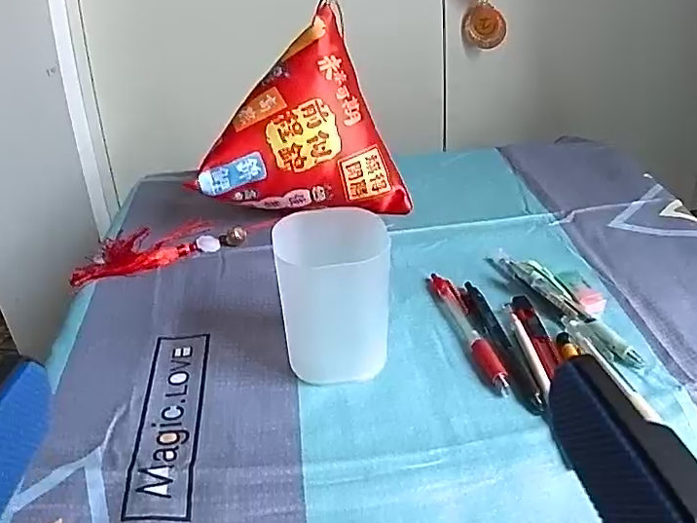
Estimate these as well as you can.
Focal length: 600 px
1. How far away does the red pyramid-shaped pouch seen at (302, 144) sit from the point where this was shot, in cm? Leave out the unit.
52.1
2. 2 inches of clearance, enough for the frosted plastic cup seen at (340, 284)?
no
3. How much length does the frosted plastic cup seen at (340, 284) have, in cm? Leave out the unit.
11.4
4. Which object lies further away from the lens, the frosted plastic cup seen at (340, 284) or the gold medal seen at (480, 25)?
gold medal
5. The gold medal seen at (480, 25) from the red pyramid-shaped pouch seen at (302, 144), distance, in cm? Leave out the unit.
43.5
